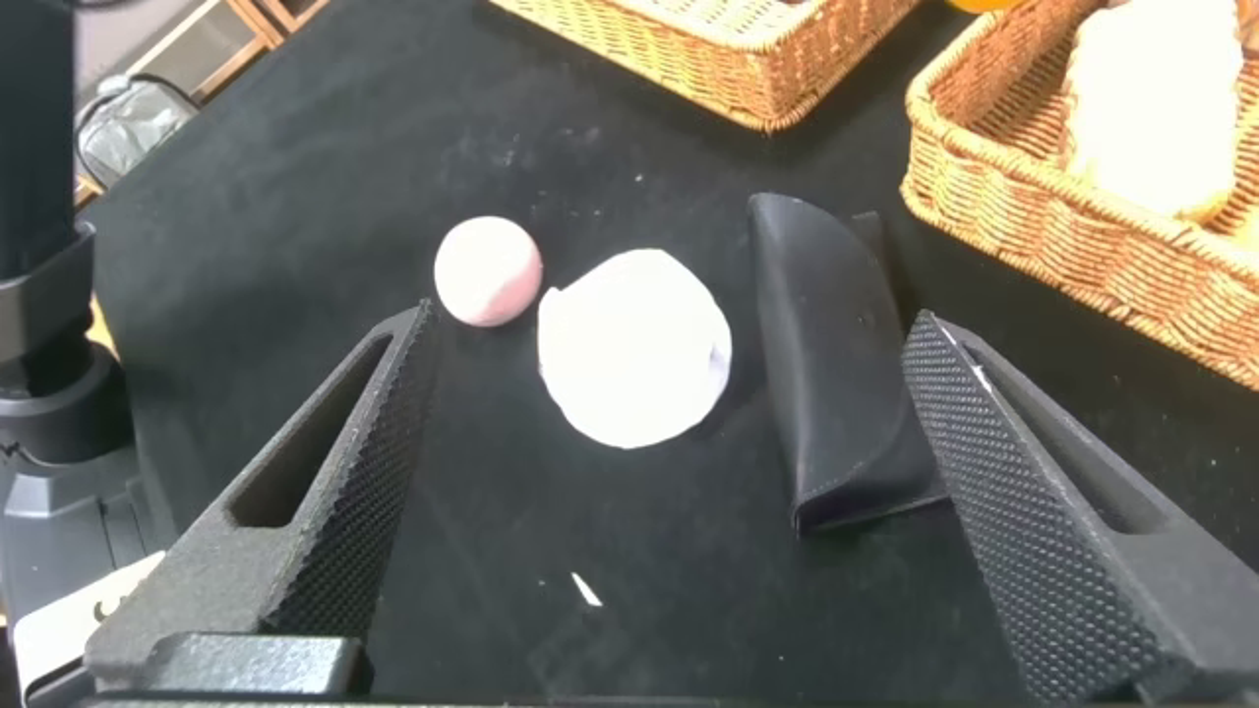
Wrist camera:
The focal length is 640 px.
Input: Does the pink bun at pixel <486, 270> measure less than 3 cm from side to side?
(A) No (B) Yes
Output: A
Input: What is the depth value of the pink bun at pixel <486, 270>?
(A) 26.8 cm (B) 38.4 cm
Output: B
